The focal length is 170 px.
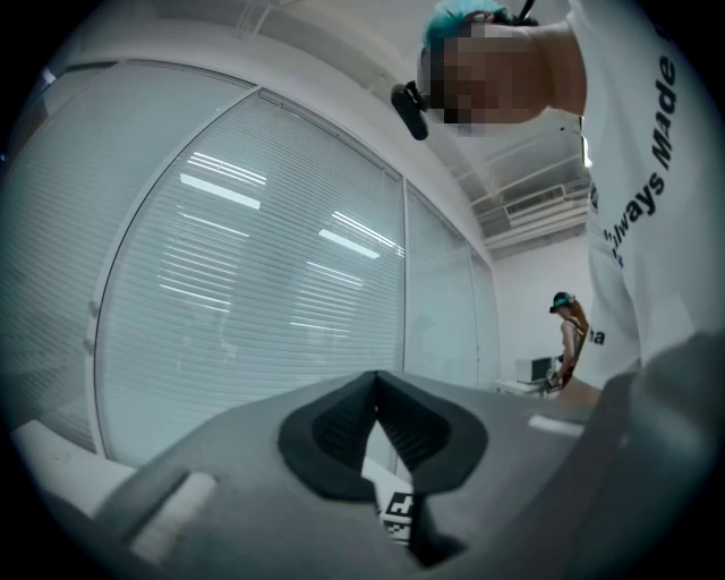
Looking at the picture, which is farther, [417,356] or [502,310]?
[502,310]

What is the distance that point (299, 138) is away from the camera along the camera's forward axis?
0.812m

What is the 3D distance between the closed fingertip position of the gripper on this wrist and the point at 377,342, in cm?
83.2

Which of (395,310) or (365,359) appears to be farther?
(395,310)

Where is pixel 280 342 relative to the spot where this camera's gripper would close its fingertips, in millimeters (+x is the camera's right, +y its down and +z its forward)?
(-336, 157, 504)

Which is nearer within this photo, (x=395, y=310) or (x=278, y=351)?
(x=278, y=351)

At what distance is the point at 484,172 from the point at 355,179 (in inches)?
107.96

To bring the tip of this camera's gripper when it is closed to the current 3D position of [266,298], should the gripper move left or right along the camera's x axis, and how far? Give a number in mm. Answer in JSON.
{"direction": "left", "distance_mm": 387}

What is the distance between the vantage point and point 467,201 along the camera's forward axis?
9.032 ft

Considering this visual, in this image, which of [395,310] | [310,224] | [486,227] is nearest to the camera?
[310,224]

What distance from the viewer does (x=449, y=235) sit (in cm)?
178.0

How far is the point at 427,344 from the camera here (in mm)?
1164

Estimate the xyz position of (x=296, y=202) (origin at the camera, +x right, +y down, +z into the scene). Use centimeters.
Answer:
(-33.2, -42.6, 75.2)

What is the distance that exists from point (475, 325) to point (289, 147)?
7.816 feet

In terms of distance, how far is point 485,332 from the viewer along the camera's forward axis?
6.604 feet

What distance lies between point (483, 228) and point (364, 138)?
3.228 metres

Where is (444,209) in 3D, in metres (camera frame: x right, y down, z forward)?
(0.971, -0.970, 1.847)

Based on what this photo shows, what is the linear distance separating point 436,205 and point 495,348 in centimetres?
238.0

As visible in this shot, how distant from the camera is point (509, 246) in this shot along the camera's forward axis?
9.303 feet

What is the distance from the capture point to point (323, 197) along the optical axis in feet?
2.799

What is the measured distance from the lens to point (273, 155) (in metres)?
0.700

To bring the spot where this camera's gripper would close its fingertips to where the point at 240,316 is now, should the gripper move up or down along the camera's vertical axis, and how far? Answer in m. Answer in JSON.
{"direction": "down", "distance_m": 0.048}

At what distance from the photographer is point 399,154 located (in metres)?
1.471

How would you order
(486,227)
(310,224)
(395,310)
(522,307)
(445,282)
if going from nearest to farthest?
(310,224)
(395,310)
(445,282)
(522,307)
(486,227)

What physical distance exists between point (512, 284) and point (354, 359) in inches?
134.42

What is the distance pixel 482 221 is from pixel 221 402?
176.54 inches

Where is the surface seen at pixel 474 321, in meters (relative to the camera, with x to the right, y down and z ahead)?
(1.300, 0.382, 1.806)
